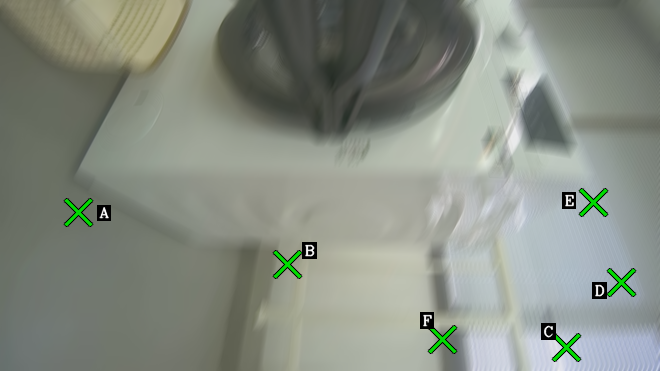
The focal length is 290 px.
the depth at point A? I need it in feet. Around 1.7 feet
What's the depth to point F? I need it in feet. Around 4.1 feet
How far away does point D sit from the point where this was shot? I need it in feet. Around 4.2 feet
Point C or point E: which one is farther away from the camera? Point E
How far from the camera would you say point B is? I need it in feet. Around 4.6 feet
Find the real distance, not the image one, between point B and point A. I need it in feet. Around 3.3 feet
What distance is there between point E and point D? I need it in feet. Around 1.3 feet
